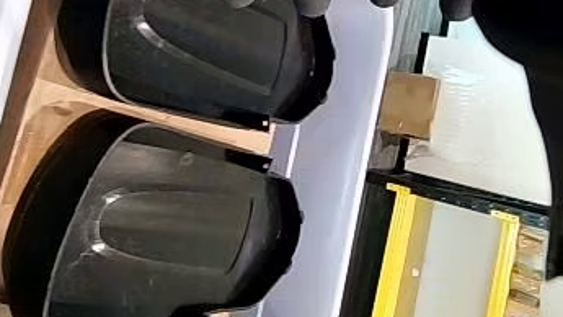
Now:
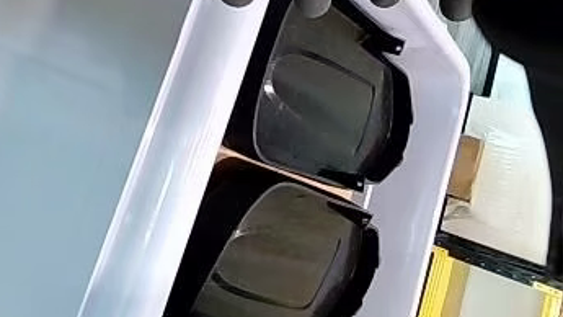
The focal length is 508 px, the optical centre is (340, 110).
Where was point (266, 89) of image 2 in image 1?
[139, 25]
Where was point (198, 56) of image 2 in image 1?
out of view
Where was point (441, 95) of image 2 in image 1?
[365, 28]
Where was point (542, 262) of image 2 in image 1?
[501, 191]
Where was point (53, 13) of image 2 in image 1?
out of view
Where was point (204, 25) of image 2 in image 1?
out of view
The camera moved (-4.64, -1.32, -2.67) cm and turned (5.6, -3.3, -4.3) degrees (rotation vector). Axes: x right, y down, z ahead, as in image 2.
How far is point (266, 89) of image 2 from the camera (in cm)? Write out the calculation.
Same point in image 1: (139, 25)
Lens distortion: small
Corrected for the turn = (139, 25) rotated by (-5.6, 3.3, 4.3) degrees = (179, 63)
Disparity in x = 179 − 266 = -87 px
Pixels from centre = 179 − 340 = -161 px
Depth = (focal length × move right − pixels from centre × move ahead) / disparity = (508 × (-4.64) − (-161) × (-2.67)) / (-87) = (-2357.12 − 429.87) / (-87) = -2786.99 / (-87) = 32.0 cm
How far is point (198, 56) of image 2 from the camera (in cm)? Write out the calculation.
Same point in image 1: out of view, so can't triangulate
Depth ≈ 18.5 cm
